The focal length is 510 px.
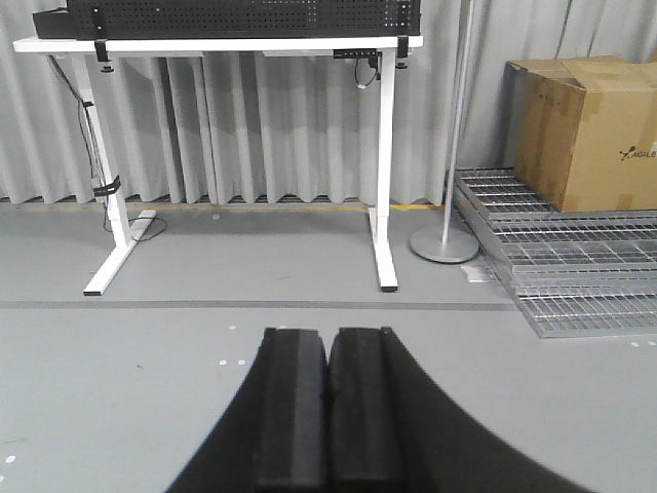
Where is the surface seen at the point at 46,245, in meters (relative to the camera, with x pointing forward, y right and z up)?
(2.120, -1.163, -0.060)

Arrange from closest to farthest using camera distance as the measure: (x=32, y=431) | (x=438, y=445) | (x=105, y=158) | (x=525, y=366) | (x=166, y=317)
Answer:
(x=438, y=445)
(x=32, y=431)
(x=525, y=366)
(x=166, y=317)
(x=105, y=158)

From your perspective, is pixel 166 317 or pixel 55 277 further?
pixel 55 277

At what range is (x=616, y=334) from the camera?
1575 millimetres

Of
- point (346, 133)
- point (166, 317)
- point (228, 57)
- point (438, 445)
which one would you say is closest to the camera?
point (438, 445)

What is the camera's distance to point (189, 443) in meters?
1.221

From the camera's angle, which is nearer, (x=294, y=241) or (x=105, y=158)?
(x=105, y=158)

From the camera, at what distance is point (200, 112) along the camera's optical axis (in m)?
2.240

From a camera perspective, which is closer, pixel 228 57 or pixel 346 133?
pixel 228 57

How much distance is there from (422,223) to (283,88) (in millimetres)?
857

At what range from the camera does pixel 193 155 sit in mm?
2354

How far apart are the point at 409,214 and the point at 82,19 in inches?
59.89

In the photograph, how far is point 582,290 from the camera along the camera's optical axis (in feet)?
5.680

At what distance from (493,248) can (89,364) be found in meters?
1.405

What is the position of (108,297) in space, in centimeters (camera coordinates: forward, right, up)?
(179.2, -77.0, -23.1)

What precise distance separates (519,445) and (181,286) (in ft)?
4.003

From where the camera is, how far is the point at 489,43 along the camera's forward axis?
7.409ft

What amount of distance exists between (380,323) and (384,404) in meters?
1.579

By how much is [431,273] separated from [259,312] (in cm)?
66.2

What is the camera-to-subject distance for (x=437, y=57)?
2.162 m

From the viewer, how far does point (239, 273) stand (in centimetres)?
192.4

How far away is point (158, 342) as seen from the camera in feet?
5.146

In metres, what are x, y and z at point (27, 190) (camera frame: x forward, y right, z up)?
(2.471, -1.449, 0.197)
